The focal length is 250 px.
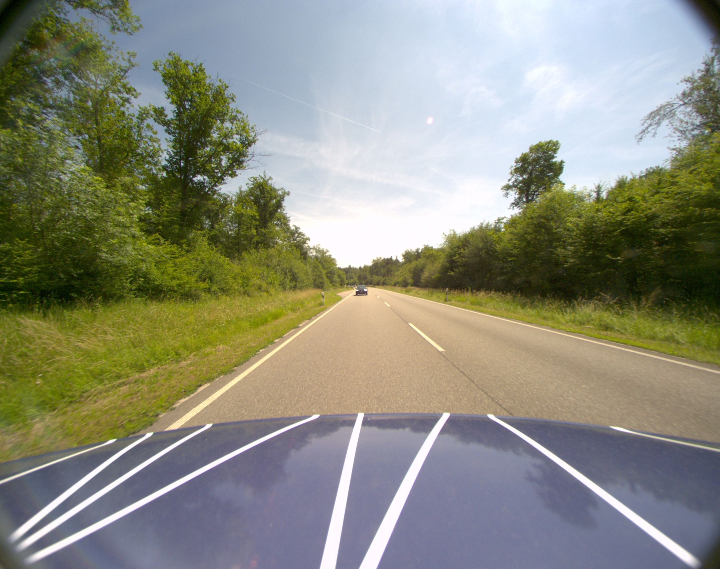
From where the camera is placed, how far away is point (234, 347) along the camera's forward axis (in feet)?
24.2

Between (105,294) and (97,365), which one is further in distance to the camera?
(105,294)

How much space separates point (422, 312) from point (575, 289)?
9681 millimetres

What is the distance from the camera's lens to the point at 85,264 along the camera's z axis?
25.9 ft

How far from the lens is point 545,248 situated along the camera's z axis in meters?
15.8

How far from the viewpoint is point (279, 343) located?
7.58 meters

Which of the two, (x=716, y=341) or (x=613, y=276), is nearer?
(x=716, y=341)

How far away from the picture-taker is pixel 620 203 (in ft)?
46.5

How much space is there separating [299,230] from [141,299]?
4390 cm

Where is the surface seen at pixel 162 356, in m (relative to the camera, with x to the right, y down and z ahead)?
(-4.60, 1.59, 5.86)

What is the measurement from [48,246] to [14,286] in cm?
242

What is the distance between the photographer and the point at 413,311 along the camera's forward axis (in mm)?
14727

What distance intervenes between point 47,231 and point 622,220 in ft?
73.0

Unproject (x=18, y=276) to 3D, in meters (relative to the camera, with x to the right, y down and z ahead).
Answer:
(-8.75, -0.29, 6.44)

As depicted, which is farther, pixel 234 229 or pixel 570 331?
pixel 234 229

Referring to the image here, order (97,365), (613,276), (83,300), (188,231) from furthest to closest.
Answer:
(188,231)
(613,276)
(83,300)
(97,365)

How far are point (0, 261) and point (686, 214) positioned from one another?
20980mm

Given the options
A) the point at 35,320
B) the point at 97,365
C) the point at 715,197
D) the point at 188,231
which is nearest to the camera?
the point at 97,365

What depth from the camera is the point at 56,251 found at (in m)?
7.38

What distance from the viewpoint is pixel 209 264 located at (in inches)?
678

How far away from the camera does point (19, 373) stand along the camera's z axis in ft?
14.3

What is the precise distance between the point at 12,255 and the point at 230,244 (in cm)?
4379

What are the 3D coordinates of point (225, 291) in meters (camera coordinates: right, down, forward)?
(-8.88, 0.25, 16.57)
